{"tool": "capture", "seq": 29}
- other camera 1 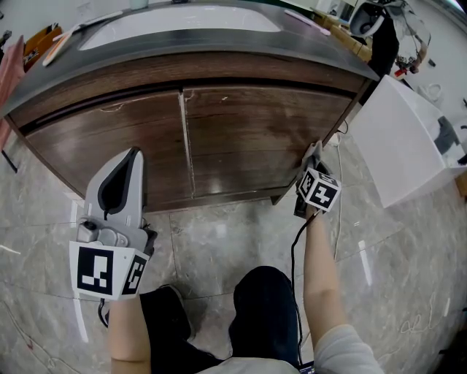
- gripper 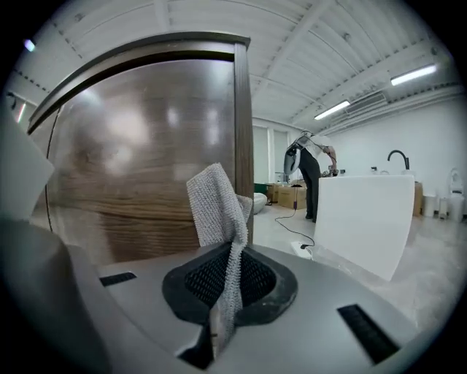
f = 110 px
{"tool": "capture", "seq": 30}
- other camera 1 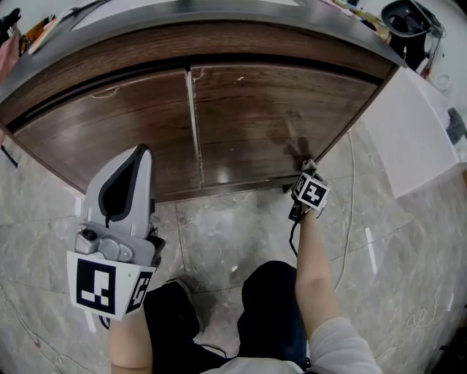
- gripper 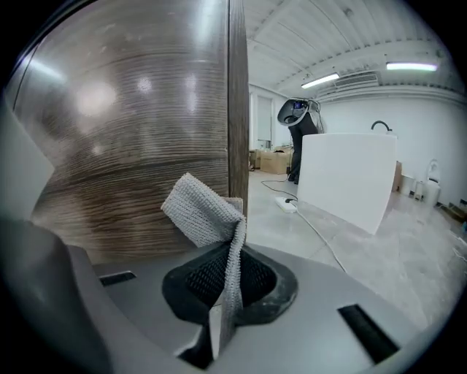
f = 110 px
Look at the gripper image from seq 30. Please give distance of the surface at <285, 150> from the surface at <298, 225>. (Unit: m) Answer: About 2.17 m.
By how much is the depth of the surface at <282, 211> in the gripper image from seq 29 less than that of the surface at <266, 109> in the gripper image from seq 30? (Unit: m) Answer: 1.31 m.
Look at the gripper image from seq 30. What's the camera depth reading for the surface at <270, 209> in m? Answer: About 0.80 m.
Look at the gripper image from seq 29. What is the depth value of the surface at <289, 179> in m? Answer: About 3.71 m.
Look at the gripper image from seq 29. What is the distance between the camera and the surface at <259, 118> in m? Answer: About 3.26 m.
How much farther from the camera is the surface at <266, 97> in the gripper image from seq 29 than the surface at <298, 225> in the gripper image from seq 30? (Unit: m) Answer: 1.85 m.
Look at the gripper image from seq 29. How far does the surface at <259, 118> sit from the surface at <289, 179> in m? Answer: About 2.34 m.
